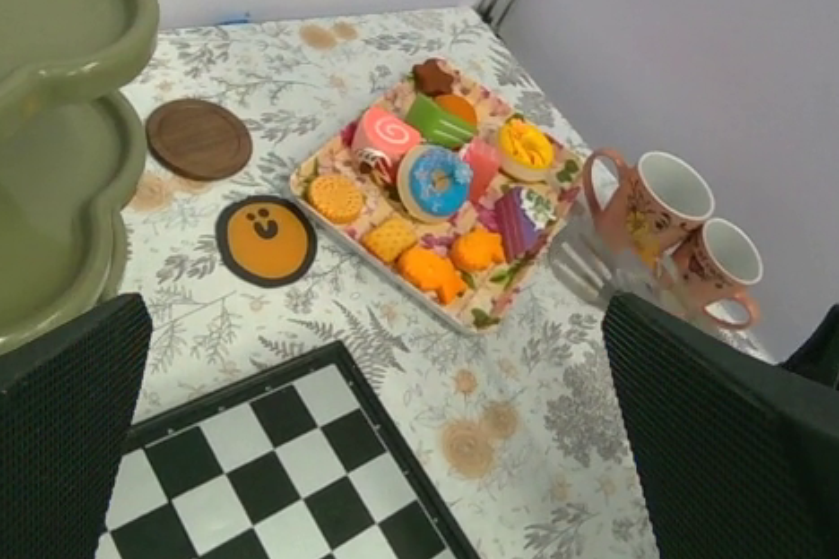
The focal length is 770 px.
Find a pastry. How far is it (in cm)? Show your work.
Position in the image: (337, 197)
Edge pixels: (315, 177), (356, 217)
Apparent span = sqrt((356 - 315)^2 + (217 - 177)^2) = 57 px
True span: about 4.9 cm
Distance from the camera = focal length * true span / apparent span = 770 * 4.9 / 57 = 66.2 cm
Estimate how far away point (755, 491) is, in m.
0.09
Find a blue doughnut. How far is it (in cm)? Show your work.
Position in the image: (432, 171)
Edge pixels: (434, 146), (434, 219)
Apparent span = 219 - 146 = 73 px
True span: about 6.5 cm
Distance from the camera = focal length * true span / apparent span = 770 * 6.5 / 73 = 68.6 cm
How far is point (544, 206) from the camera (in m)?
0.72
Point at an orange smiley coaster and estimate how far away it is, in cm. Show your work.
Position in the image: (268, 237)
Edge pixels: (217, 240), (316, 240)
Apparent span = 316 - 217 = 99 px
True span: about 8.0 cm
Distance from the camera = focal length * true span / apparent span = 770 * 8.0 / 99 = 62.2 cm
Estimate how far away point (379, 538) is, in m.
0.48
